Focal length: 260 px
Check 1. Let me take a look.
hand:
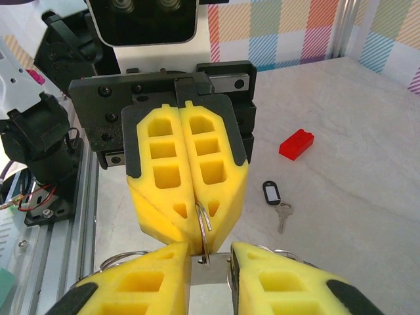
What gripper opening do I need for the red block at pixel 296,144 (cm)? 3.6 cm
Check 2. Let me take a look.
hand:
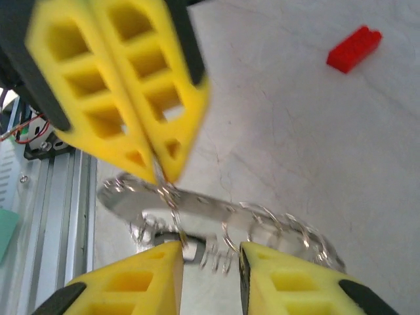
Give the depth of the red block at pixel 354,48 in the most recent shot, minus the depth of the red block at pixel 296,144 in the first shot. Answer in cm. -13.5 cm
